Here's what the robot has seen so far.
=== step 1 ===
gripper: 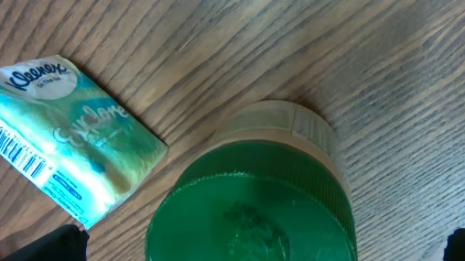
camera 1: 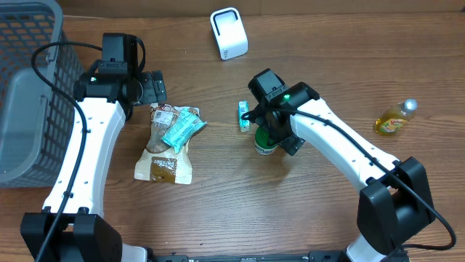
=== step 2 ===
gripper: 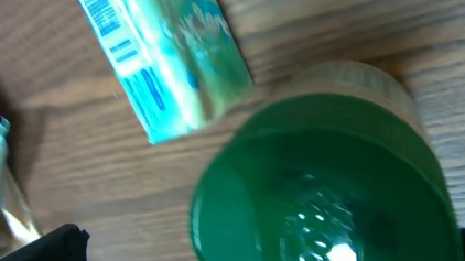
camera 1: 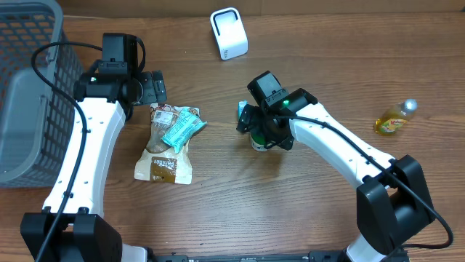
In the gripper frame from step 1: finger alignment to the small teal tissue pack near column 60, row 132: left by 8.9 cm and up by 0.4 cm
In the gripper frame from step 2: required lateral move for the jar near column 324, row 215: right
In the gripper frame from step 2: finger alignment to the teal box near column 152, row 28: left by 4.0 cm and up by 4.9 cm
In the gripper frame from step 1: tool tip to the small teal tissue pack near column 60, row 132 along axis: 5.7 cm
